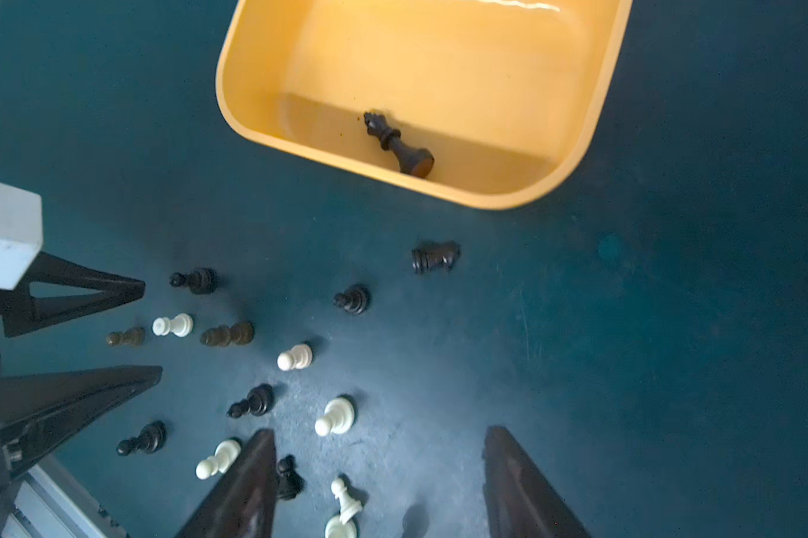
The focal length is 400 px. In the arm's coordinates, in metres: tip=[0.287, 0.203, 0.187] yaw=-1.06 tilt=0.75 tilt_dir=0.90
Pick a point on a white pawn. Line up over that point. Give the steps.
White pawn: at (213, 460)
Spot straight below the gripper: (457, 375)
Offset right in the picture ≈ -0.173 m
Offset up in the picture ≈ -0.061 m
Picture right, in the arm's axes = (cos(yaw), sin(yaw)) = (cos(-1.06), sin(-1.06)) = (0.489, -0.872)
Picture up, in the arm's axes = (-sin(yaw), cos(yaw)) = (0.872, 0.489)
Move = offset right × picture right + offset up × picture up = -0.173 × (0.489, -0.872) + (-0.061) × (0.872, 0.489) = (-0.138, 0.121) m
New position = tip + move = (0.287, 0.203) + (-0.138, 0.121) = (0.149, 0.324) m
Length of the move = √((-0.138)² + 0.121²) = 0.184 m
Lined up before the move (within 0.02 m)? 0.184 ≥ 0.02, so no
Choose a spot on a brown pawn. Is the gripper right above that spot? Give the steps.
Brown pawn: at (225, 335)
Spot straight below the gripper: (457, 375)
Offset right in the picture ≈ -0.163 m
Offset up in the picture ≈ 0.022 m
Picture right, in the arm's axes = (cos(yaw), sin(yaw)) = (cos(-1.06), sin(-1.06)) = (0.489, -0.872)
Picture up, in the arm's axes = (-sin(yaw), cos(yaw)) = (0.872, 0.489)
Move = offset right × picture right + offset up × picture up = -0.163 × (0.489, -0.872) + 0.022 × (0.872, 0.489) = (-0.061, 0.153) m
New position = tip + move = (0.287, 0.203) + (-0.061, 0.153) = (0.226, 0.356) m
Length of the move = √((-0.061)² + 0.153²) = 0.165 m
Lined up (within 0.02 m)? 0.165 ≥ 0.02, so no
